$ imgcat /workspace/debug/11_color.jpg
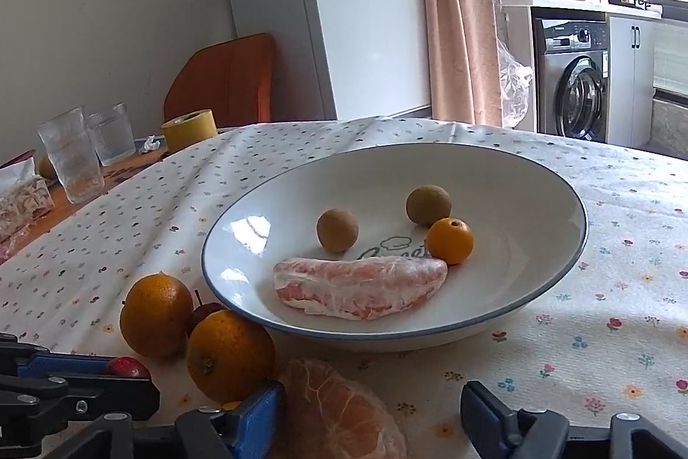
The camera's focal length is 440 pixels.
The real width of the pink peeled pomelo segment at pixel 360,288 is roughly twenty-nine millimetres.
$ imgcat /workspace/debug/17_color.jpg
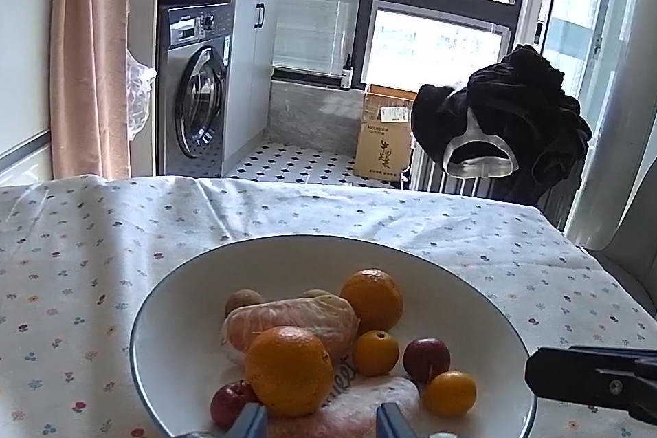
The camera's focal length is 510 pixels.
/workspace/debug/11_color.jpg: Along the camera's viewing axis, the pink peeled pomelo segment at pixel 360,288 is one hundred ninety-eight millimetres out.
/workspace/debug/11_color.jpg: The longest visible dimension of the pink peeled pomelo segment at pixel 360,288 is eighty-two millimetres.
